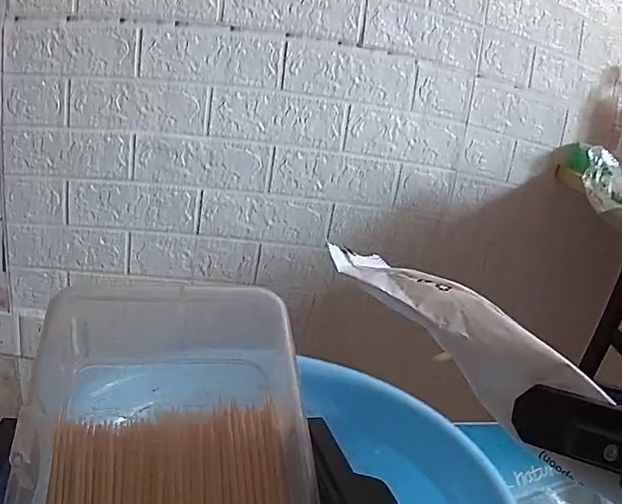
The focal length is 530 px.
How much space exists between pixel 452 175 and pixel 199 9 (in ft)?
1.468

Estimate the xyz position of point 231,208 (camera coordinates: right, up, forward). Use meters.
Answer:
(-0.115, 0.063, 0.770)

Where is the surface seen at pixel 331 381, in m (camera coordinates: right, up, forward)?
(0.014, -0.078, 0.319)

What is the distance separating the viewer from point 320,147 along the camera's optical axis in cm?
76.0

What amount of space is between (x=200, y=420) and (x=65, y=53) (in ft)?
2.238

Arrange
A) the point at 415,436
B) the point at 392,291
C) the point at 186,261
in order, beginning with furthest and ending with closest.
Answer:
1. the point at 186,261
2. the point at 415,436
3. the point at 392,291

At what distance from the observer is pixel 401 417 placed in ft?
0.995

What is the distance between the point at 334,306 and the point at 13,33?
0.643 metres

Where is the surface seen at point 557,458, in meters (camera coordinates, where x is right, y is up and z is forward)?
(0.082, -0.061, 0.147)

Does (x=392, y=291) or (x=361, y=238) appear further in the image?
(x=361, y=238)

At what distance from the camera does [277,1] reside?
66.7cm

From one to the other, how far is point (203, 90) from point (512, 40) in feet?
1.601

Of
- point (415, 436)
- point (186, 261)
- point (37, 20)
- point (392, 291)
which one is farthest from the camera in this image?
point (186, 261)

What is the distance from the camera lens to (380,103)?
751mm

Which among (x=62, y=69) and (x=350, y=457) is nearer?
(x=350, y=457)

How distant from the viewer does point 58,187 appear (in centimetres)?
70.3

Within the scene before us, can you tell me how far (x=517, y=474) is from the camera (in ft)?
1.338

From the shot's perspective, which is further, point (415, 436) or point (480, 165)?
point (480, 165)

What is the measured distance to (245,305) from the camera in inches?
4.97

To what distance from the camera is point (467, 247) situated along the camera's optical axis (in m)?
0.873

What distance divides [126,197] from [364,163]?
0.354 m

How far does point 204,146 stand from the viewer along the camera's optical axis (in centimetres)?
72.5

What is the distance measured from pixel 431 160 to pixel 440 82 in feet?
0.396
